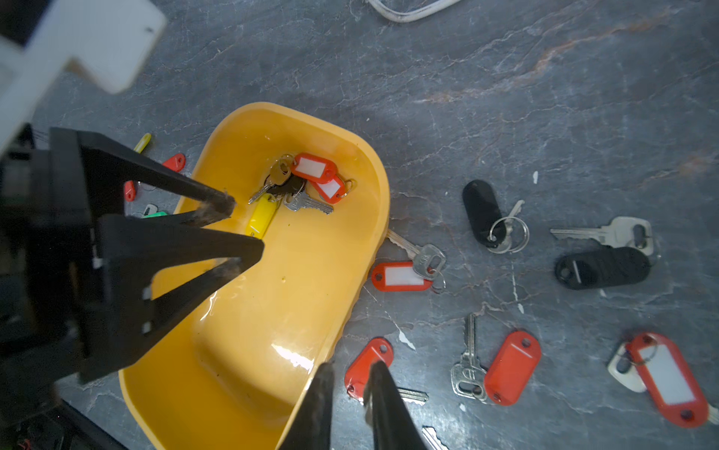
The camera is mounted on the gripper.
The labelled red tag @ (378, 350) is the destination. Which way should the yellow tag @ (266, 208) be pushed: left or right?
right
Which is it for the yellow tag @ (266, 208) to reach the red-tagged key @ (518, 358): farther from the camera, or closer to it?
closer
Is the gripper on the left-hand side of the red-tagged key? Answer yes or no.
yes
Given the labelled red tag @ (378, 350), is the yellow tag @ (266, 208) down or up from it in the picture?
up
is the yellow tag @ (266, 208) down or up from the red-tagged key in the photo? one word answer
up
